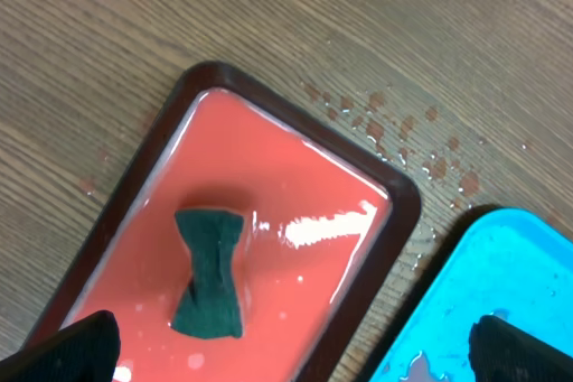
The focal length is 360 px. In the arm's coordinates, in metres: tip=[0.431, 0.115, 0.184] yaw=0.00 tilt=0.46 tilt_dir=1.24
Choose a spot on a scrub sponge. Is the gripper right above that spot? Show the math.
Scrub sponge: at (206, 319)
Where the gripper would land: (256, 241)
Offset right in the picture ≈ -0.035 m
Offset up in the picture ≈ -0.050 m
Picture right, in the arm's axes = (cos(yaw), sin(yaw)) = (cos(0.00), sin(0.00)) = (1.000, 0.000)
Picture up, in the arm's axes = (-sin(yaw), cos(yaw)) = (0.000, 1.000)
Move = offset right * picture right + offset up * picture up = -0.035 * (1.000, 0.000) + (-0.050) * (0.000, 1.000) = (-0.035, -0.050) m
New position = tip + move = (0.431, 0.115) + (-0.035, -0.050) = (0.396, 0.065) m
Length of the move = sqrt((-0.035)^2 + (-0.050)^2) = 0.061 m
Lined up (within 0.02 m)? 0.061 >= 0.02, so no
